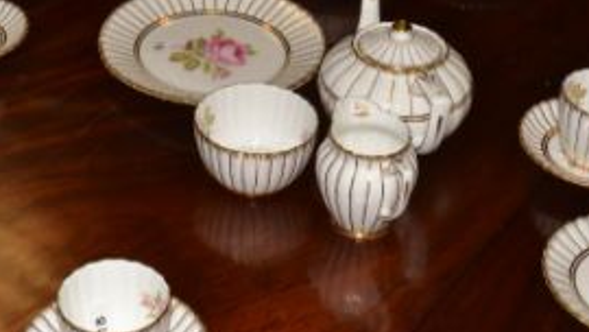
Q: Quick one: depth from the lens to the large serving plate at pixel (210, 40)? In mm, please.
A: 1822
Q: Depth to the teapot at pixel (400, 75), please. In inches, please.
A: 63.3
